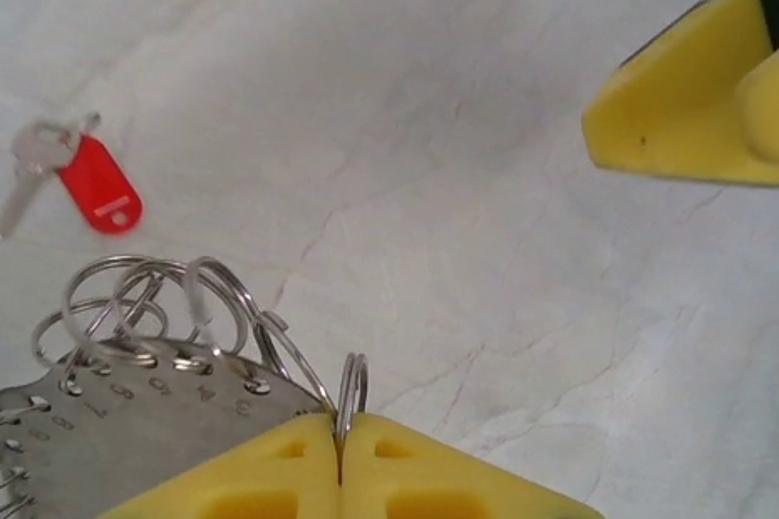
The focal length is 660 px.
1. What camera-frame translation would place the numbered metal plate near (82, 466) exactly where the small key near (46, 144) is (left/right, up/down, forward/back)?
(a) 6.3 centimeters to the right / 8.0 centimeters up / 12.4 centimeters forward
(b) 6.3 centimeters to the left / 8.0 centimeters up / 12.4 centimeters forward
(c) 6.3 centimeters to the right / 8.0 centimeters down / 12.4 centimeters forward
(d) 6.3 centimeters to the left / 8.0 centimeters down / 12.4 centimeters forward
b
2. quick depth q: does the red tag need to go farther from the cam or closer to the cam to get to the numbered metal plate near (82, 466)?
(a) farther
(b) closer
b
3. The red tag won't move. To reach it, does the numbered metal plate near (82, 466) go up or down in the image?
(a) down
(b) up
b
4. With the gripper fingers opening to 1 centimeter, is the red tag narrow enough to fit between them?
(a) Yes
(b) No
b
